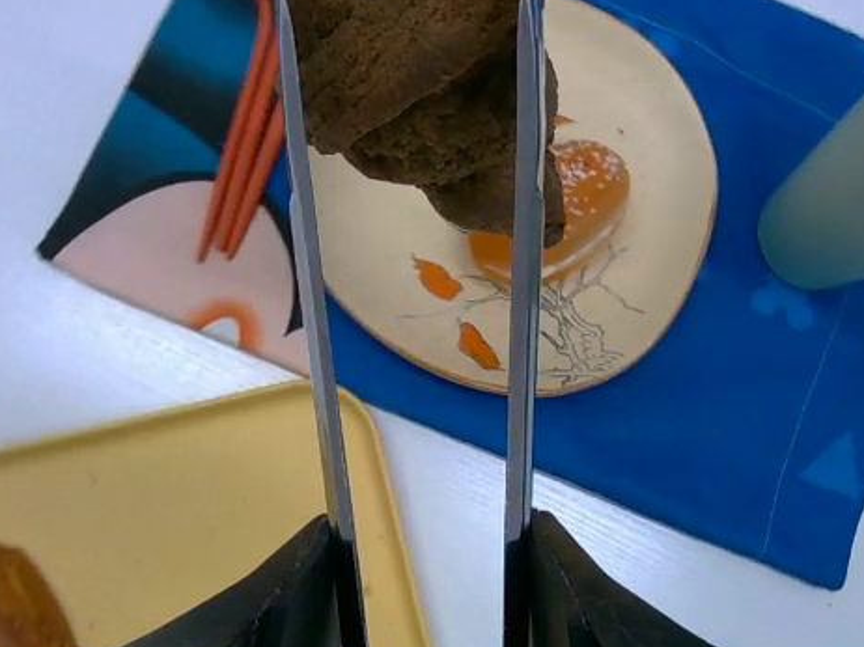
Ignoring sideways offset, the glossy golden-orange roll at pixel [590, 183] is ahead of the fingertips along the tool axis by 21.1 centimeters.
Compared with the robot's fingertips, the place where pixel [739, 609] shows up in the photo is lower.
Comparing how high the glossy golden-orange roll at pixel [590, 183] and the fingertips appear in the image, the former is higher.
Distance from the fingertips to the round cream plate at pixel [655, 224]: 26.9 centimeters.
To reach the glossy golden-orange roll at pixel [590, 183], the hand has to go right.
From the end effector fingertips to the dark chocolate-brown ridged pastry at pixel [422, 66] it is 9.8 centimeters.
